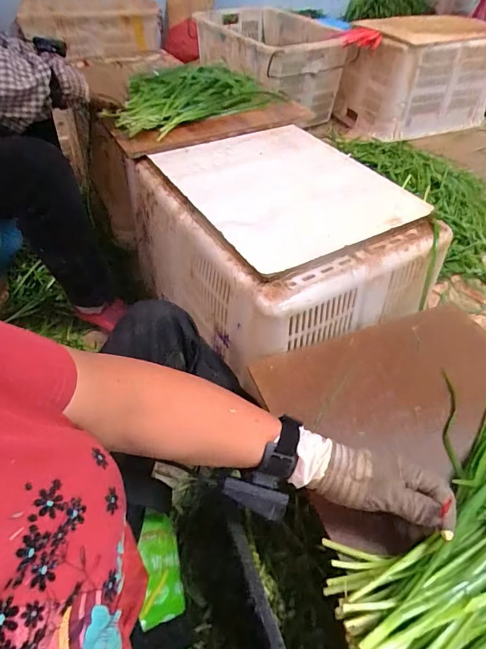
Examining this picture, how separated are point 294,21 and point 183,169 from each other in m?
1.835

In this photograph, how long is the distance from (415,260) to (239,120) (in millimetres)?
541

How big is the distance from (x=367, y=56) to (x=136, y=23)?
1.243m

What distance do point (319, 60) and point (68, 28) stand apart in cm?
137.5

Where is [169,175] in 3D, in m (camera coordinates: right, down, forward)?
(-0.142, -0.288, 0.758)

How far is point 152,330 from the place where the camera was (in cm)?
53.2

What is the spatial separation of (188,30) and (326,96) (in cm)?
90.6

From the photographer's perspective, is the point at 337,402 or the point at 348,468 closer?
the point at 348,468

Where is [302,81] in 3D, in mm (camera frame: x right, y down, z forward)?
(254, -1043, 1673)

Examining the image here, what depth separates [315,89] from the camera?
1.751 meters

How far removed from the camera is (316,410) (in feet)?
1.716

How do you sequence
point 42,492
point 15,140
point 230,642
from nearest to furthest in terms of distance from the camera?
point 42,492 → point 230,642 → point 15,140

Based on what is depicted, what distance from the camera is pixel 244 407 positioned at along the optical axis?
39.6cm

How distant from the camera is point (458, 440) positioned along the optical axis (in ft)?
1.799

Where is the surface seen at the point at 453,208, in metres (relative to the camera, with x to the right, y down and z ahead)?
(0.655, -0.362, 1.225)

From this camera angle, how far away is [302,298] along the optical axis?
1.834ft

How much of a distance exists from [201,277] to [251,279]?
13.8cm

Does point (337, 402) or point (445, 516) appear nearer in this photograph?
point (445, 516)

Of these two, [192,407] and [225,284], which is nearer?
[192,407]

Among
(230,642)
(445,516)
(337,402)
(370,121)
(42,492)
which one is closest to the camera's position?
(42,492)

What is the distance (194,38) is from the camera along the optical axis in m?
2.102

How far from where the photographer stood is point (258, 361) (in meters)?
0.584

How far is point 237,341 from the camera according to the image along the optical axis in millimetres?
670
